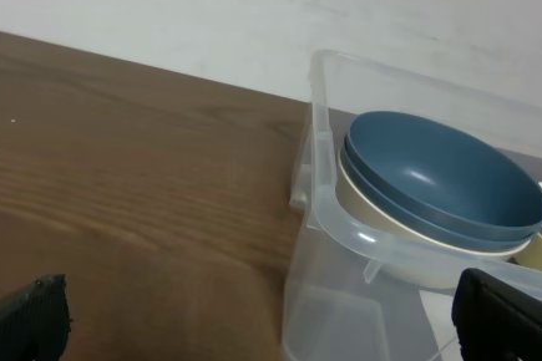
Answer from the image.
Input: The gripper must shift which way to line up with the blue bowl located at <444, 184>, left or right? Answer in a sentence.
Output: Pretty sure it's right.
Input: Along the line the hand is pointing, how far ahead of the fingertips does the blue bowl located at <444, 184> lie? Tell me briefly.
Output: Roughly 26.7 cm ahead of the tips.
